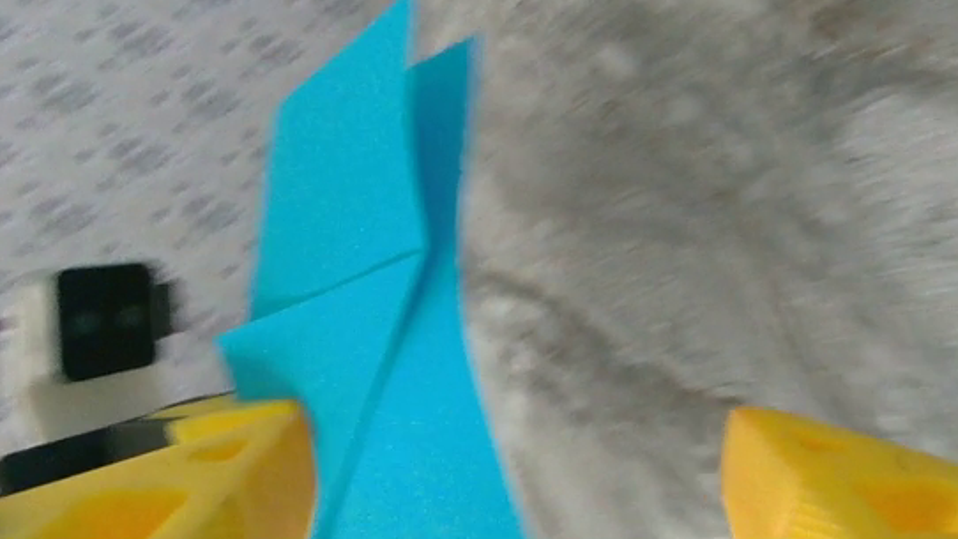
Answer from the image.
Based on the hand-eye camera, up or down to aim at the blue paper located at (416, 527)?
down

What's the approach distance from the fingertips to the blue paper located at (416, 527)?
2.4 in

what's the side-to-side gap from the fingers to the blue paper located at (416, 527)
1.1 in left

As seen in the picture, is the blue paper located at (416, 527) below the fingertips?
yes

